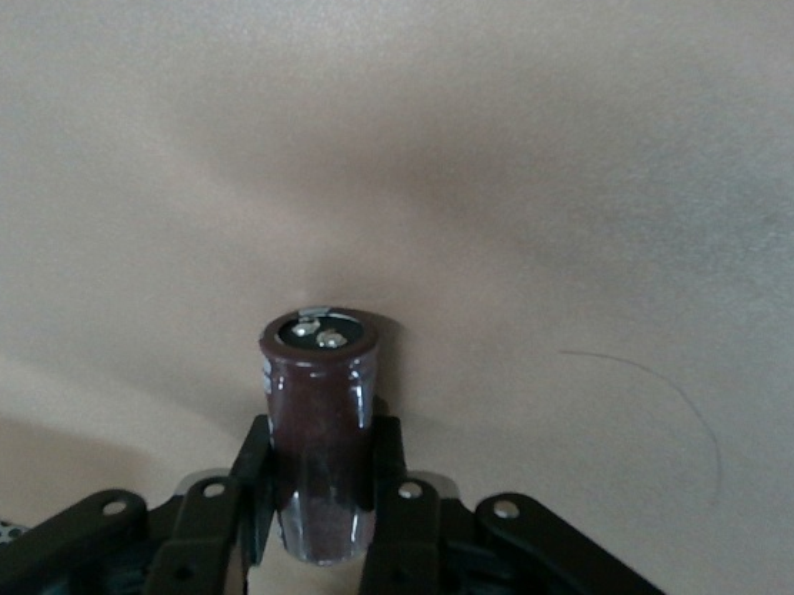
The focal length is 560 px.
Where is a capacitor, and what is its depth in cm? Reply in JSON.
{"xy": [319, 431], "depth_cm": 13.2}
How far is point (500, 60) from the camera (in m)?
0.13
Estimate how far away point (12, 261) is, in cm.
15.9
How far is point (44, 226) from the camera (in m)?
0.15
